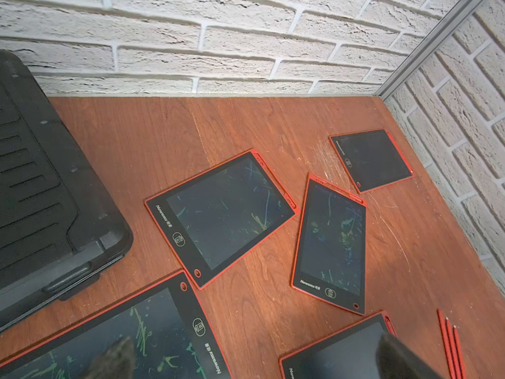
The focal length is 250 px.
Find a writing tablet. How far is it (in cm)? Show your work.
Pixel: (222, 210)
Edges: (170, 246), (272, 173)
Span in the image = √((272 − 170)² + (246 − 173)²) = 125 px
Real span ≈ 21.7 cm
Depth = focal length × real span / span in the image = 250 × 21.7 / 125 = 43.4 cm
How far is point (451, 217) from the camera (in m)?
0.621
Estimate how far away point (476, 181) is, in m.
0.603
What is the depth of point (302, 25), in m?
0.468
